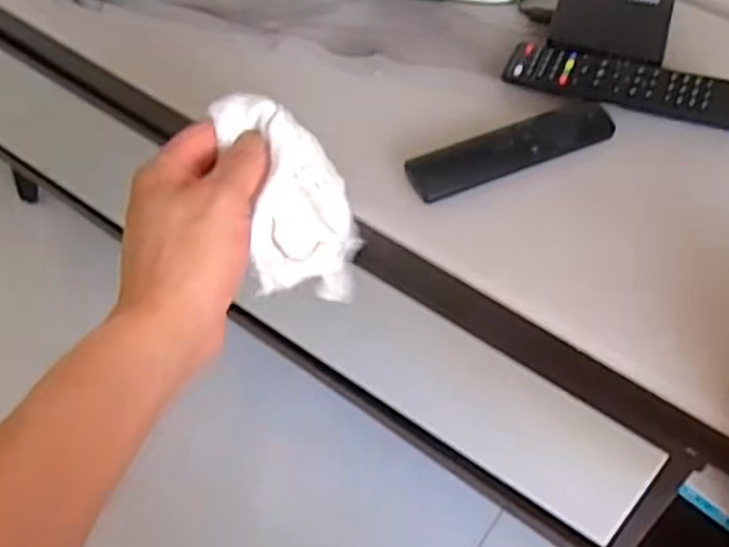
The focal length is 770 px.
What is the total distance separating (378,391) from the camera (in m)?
0.722

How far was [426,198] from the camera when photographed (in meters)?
0.505

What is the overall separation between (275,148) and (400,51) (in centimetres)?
21.2

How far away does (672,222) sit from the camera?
0.463 meters

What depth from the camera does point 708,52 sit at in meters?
0.557

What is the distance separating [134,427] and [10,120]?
1.005 metres

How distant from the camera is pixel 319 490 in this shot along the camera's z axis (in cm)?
83.2

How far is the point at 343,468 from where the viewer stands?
83.7 centimetres

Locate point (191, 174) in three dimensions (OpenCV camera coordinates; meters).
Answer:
(-0.086, -0.050, 0.401)

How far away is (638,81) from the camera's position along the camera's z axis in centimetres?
53.6

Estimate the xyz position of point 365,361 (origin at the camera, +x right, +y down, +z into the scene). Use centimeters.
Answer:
(0.3, 8.2, 72.1)

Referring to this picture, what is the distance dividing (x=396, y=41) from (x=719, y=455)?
14.85 inches

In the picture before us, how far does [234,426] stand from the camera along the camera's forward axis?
2.806 ft

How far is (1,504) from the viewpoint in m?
0.305

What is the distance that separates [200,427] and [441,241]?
1.514ft

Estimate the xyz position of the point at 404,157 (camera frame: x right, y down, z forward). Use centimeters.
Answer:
(2.9, -7.9, 53.0)
